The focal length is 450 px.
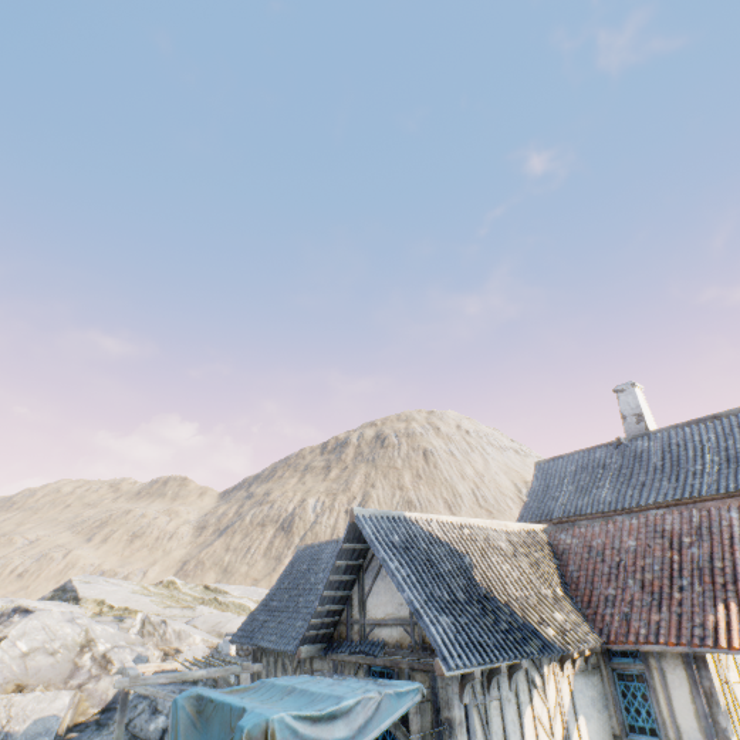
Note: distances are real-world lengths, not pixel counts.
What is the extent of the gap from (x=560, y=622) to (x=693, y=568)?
133 inches

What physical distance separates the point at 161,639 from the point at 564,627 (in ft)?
60.0

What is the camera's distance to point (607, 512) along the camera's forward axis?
1598 centimetres

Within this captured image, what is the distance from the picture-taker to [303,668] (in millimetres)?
12001

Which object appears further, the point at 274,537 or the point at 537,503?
the point at 274,537

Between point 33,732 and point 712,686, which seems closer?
point 712,686

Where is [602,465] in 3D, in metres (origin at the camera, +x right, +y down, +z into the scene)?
(9.53, 4.01, 18.34)

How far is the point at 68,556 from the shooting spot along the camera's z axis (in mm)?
78679

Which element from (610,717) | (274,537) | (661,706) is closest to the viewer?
(661,706)

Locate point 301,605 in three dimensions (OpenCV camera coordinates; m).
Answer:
(-2.09, 7.33, 13.71)

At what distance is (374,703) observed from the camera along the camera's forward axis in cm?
727

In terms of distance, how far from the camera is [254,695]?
330 inches

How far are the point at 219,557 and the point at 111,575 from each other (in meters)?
16.7

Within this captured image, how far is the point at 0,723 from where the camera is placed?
533 inches

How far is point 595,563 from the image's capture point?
12260mm

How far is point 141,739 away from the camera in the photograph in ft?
46.5

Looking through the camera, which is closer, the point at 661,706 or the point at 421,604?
the point at 421,604

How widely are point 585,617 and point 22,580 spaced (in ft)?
296

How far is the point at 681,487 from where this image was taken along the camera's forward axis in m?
14.8

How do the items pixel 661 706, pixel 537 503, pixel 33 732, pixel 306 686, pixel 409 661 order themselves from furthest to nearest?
pixel 537 503
pixel 33 732
pixel 661 706
pixel 409 661
pixel 306 686

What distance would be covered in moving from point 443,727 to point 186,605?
2492 cm

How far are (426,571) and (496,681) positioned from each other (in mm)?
2315

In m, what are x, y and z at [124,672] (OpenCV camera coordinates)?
(-7.00, 8.70, 12.70)
